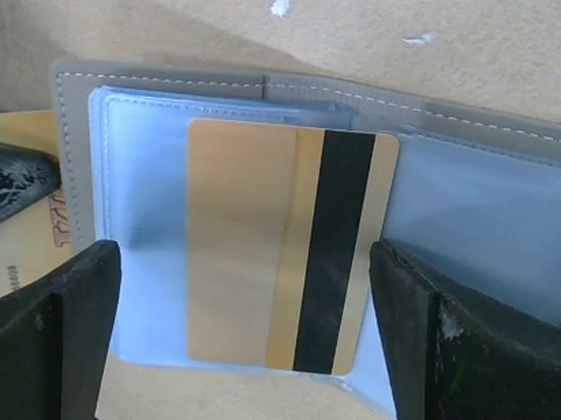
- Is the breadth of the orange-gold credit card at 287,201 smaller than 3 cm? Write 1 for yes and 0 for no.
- 0
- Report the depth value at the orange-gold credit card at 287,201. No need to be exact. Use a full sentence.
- The camera is separated from the orange-gold credit card at 287,201 by 14 cm.
